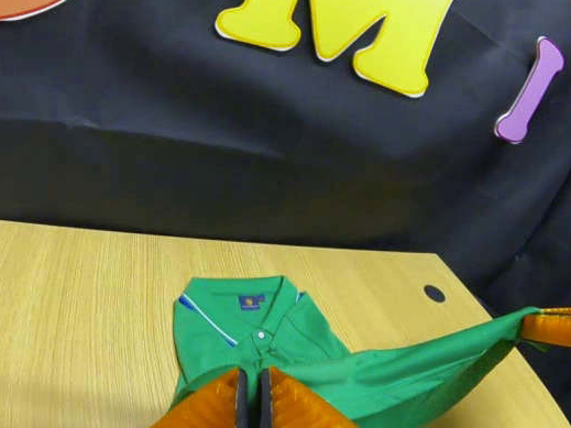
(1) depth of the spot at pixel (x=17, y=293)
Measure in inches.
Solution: Estimated at 12.4 inches.
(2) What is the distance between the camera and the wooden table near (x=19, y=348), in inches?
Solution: 10.0 inches from the camera.
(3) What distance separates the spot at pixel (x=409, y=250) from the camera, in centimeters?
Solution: Estimated at 73.6 centimeters.
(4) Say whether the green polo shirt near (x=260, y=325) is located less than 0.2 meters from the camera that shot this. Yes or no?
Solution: no
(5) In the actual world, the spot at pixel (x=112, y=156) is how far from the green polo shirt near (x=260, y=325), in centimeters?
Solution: Looks like 31.3 centimeters.
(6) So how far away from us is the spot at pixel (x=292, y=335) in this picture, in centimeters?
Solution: 40.9 centimeters.
